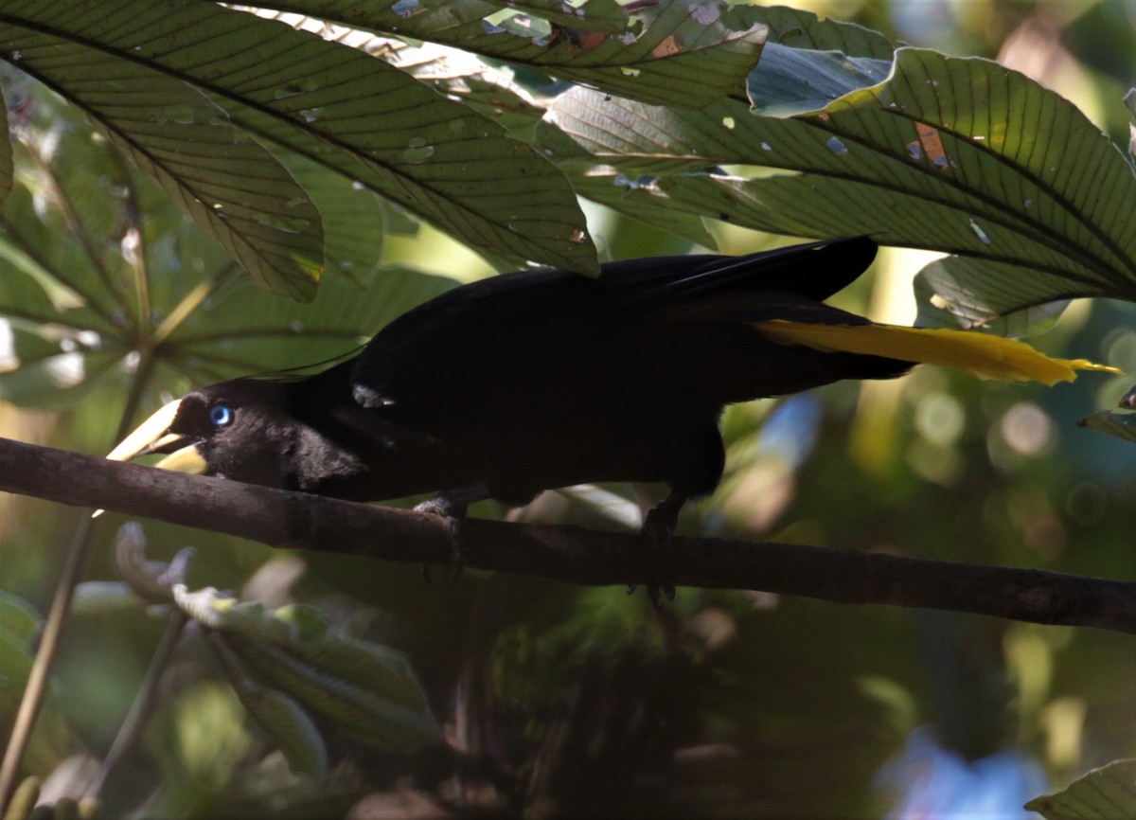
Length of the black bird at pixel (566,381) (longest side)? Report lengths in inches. Approximately 16.9 inches
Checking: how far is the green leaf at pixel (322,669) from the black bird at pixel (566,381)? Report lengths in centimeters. Approximately 16.3 centimeters
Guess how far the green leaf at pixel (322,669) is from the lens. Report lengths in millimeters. Approximately 674 millimeters
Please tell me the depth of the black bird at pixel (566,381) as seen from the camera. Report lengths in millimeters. Approximately 740 millimeters
